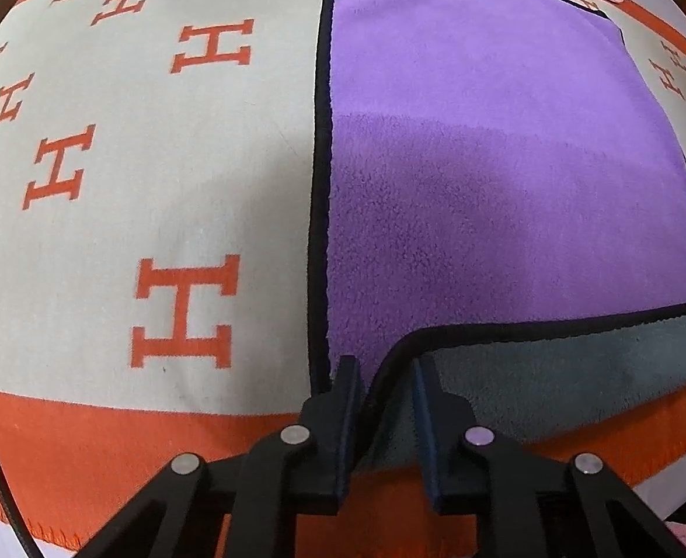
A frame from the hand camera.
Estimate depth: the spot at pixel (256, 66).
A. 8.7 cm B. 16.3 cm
B. 16.3 cm
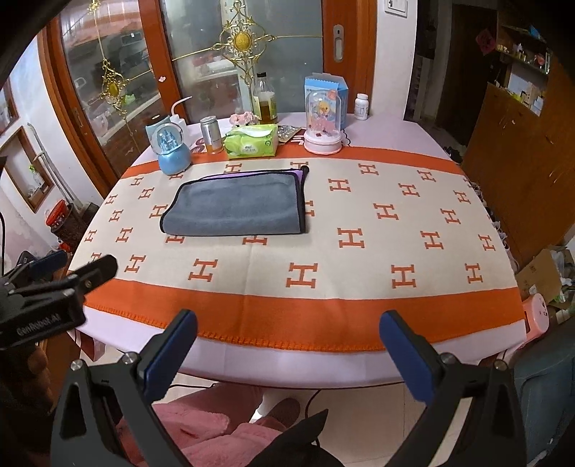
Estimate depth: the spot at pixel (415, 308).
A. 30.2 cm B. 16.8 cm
A. 30.2 cm
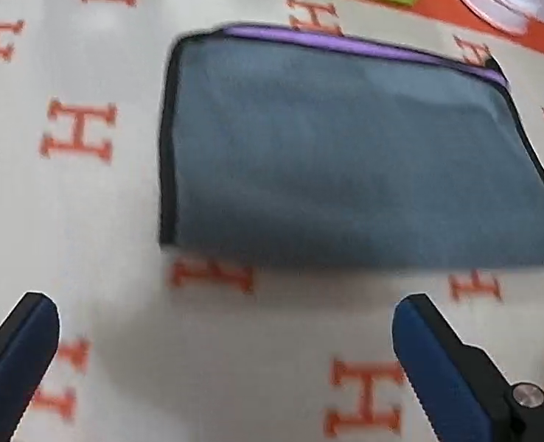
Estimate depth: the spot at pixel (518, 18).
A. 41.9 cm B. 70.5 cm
A. 41.9 cm
